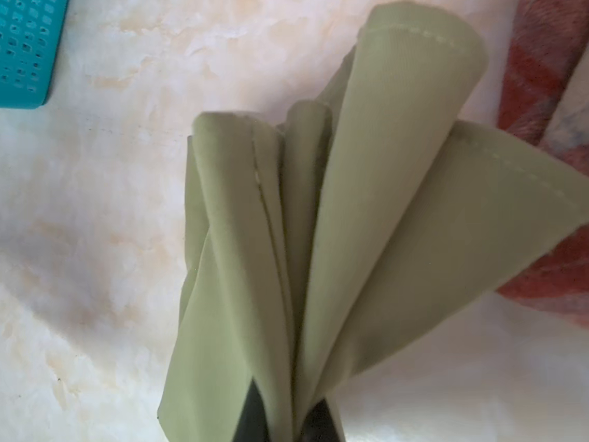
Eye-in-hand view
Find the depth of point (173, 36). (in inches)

Maybe 10.7 inches.

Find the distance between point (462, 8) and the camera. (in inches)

It's roughly 7.2 inches from the lens.

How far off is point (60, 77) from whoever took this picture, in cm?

It's 33.6 centimeters away.

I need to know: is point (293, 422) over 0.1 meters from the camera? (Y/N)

N.

